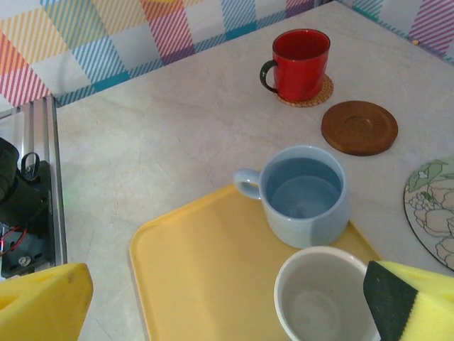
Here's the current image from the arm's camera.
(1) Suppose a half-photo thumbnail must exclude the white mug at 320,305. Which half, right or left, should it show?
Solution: left
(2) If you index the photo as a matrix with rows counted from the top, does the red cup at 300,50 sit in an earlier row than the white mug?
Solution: yes
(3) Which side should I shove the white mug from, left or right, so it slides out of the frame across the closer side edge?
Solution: left
